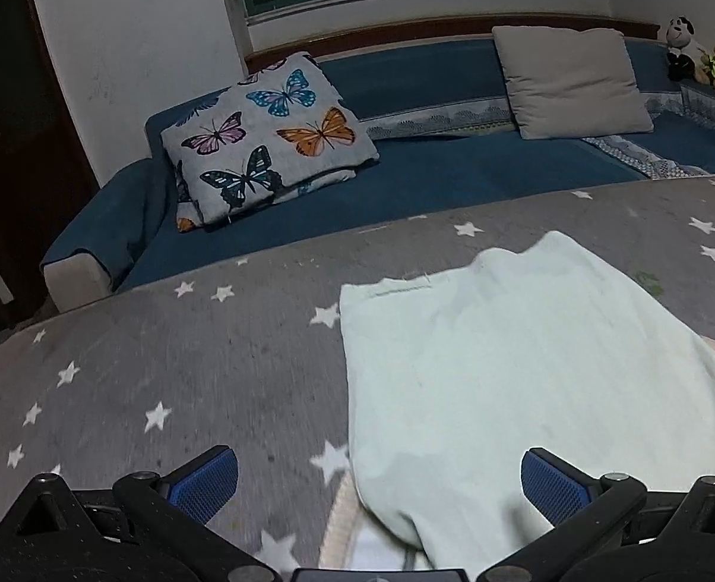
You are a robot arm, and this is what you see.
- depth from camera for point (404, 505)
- 0.183 m
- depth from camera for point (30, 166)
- 1.658 m
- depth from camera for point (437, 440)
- 0.212 m
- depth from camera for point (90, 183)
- 1.731 m
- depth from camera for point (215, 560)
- 0.060 m
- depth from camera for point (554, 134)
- 1.458 m
